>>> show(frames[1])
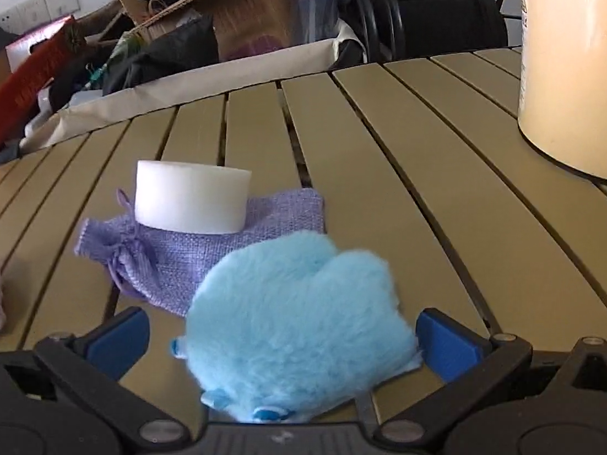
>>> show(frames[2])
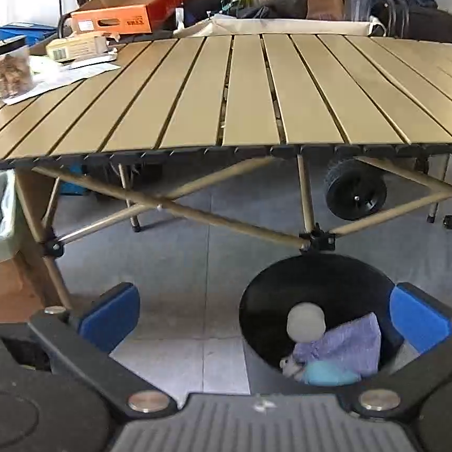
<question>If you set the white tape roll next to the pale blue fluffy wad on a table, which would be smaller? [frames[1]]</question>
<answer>white tape roll</answer>
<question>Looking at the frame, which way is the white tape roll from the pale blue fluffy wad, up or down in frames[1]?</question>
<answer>up</answer>
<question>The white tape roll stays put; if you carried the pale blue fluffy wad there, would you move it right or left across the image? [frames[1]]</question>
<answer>left</answer>
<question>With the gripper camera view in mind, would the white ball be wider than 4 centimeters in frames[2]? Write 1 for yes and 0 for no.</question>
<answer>1</answer>
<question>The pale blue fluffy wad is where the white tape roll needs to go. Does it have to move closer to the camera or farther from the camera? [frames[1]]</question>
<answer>closer</answer>
